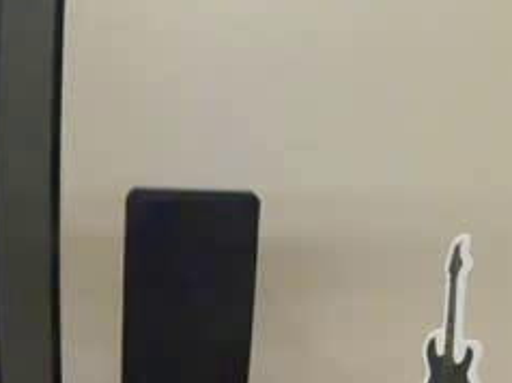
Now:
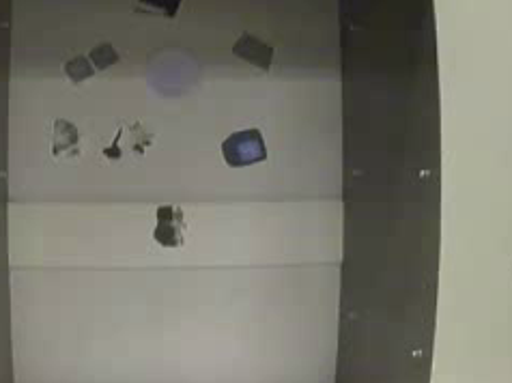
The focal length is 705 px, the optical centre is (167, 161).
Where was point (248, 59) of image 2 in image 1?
out of view
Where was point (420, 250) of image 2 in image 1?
out of view
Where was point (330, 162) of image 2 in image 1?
hidden
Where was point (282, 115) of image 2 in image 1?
hidden
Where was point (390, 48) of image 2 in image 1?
out of view
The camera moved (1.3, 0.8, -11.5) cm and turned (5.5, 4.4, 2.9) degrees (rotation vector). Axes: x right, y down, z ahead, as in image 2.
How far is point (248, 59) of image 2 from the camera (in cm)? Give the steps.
Same point in image 1: out of view, so can't triangulate
Depth ≈ 73.2 cm
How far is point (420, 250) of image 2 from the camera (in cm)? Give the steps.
Same point in image 1: out of view, so can't triangulate
Depth ≈ 51.6 cm
